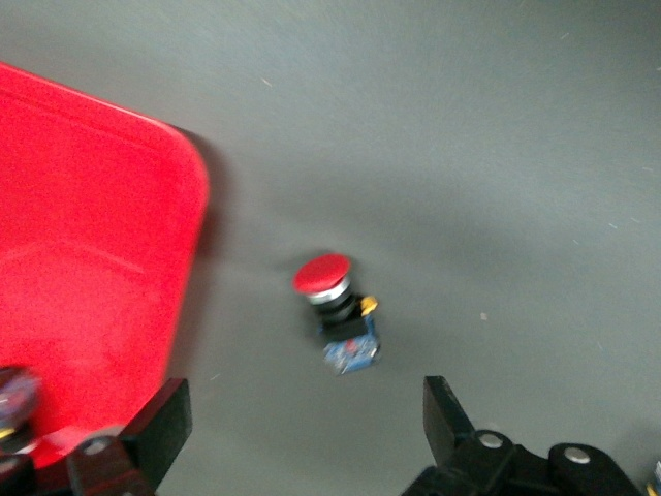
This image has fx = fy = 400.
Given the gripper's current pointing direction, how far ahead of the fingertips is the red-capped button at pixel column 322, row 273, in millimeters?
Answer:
106 mm
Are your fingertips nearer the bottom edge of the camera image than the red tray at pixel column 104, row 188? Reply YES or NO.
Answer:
YES
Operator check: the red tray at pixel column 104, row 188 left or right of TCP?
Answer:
left
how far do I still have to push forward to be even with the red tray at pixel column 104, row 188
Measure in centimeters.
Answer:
11.1 cm
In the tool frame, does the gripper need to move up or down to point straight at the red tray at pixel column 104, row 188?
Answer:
up
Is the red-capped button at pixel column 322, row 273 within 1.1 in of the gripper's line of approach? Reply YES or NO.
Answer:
NO
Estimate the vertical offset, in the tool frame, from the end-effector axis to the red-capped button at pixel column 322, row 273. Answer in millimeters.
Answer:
up by 39 mm
